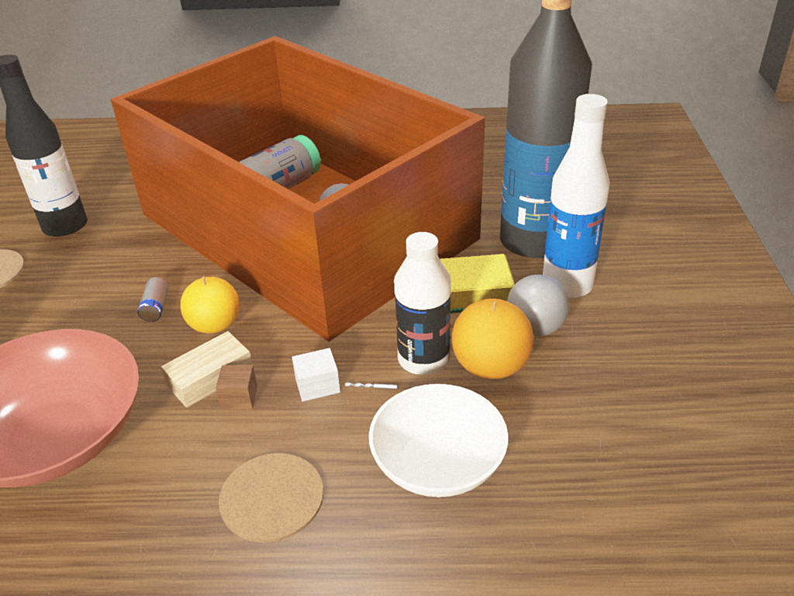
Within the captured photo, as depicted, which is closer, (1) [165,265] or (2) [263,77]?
(1) [165,265]

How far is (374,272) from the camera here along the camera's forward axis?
0.874 m

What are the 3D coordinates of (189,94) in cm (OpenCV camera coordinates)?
(-27.2, -26.7, 103.5)

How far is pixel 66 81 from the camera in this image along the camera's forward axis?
3.341m

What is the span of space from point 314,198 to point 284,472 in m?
0.469

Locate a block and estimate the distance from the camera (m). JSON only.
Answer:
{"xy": [236, 387], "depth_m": 0.775}

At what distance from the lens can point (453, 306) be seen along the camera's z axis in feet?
2.924

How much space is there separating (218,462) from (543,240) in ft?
1.521

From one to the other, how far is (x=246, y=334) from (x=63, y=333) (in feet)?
0.620

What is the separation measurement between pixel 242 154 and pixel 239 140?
22 millimetres

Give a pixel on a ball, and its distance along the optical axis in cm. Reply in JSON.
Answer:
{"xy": [541, 303], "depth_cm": 81.9}

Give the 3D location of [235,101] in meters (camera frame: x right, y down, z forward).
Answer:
(-0.224, -0.273, 1.094)

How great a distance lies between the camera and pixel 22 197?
3.685ft

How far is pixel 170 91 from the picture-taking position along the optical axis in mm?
1013

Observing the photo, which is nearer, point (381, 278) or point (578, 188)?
point (578, 188)

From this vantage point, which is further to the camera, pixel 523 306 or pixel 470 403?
pixel 523 306

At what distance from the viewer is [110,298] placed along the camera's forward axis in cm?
94.0

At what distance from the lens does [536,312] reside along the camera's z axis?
2.693 feet

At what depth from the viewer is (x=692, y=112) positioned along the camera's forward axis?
2.930 m
